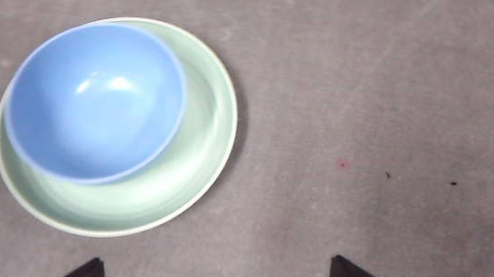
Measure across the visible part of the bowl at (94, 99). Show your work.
Real span ≈ 13.6 cm
Opposite edges: (6, 104), (185, 104)
Span in the image = 185 − 6 = 179 px
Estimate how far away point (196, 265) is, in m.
0.326
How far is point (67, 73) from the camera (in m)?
0.358
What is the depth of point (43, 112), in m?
0.346
